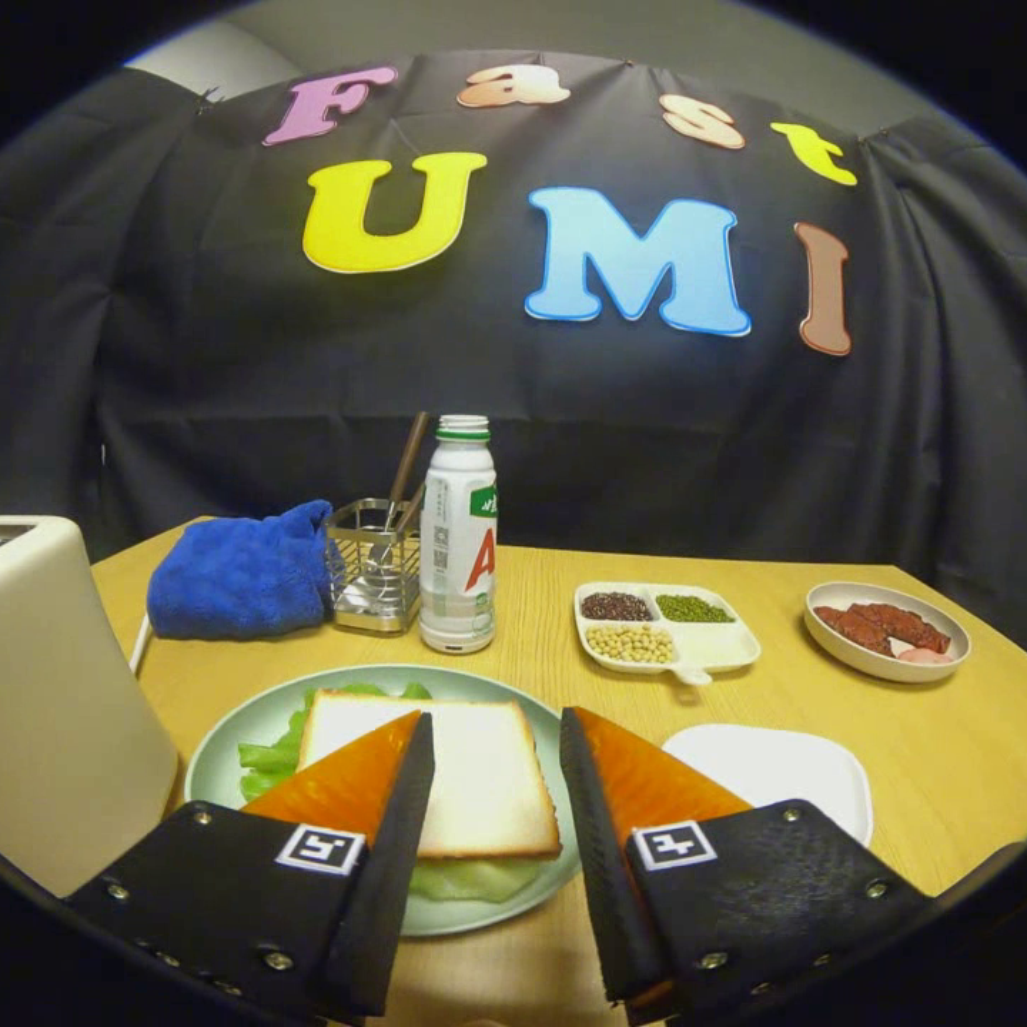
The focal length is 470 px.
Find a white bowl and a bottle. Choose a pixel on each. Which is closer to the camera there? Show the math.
White bowl: at (835, 594), depth ≈ 43.2 cm
Bottle: at (461, 475), depth ≈ 32.4 cm
Depths: 32.4 < 43.2
Closer: bottle
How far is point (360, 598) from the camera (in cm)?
38.7
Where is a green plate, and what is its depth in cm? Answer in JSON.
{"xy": [257, 718], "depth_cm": 23.0}
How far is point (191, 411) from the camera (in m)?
0.656
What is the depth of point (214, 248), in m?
0.563
